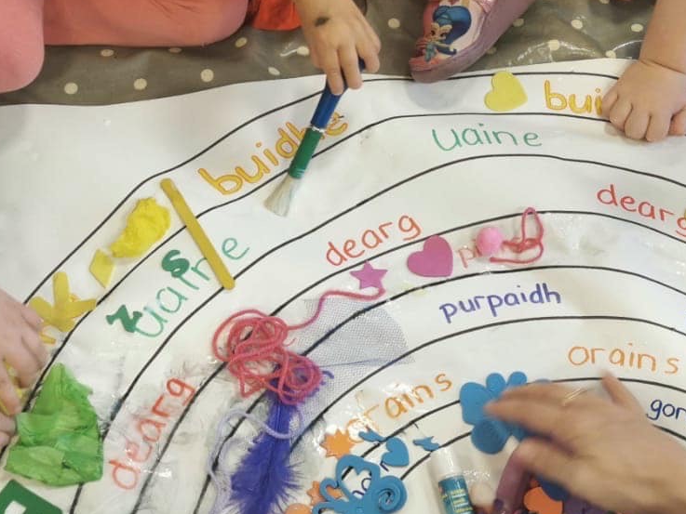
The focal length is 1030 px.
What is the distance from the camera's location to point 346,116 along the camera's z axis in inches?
34.2

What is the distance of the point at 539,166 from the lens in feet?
2.79

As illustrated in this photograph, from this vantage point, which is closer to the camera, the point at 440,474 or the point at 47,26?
the point at 440,474

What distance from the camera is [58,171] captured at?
2.81 ft

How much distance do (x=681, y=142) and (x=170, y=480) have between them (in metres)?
0.50

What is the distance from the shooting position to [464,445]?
0.77 meters

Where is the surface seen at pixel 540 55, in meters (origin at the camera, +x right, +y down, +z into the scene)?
(0.18, -0.18, 0.90)

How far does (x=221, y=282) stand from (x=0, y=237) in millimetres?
178

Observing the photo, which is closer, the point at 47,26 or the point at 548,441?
the point at 548,441

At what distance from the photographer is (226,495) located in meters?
0.76

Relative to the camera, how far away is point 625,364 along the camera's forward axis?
2.57ft

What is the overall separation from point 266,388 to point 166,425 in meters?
0.08

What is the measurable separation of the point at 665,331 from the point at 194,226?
0.38 metres

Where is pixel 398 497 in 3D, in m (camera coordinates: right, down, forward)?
(0.04, 0.18, 0.75)

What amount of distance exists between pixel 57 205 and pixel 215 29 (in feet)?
0.66

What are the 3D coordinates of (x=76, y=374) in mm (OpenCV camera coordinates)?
(-199, 88, 797)

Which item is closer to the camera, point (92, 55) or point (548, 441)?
point (548, 441)

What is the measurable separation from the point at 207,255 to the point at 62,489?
8.0 inches

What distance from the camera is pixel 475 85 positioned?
0.88m

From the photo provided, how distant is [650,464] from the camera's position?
61 centimetres

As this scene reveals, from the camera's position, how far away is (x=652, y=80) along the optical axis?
848 millimetres
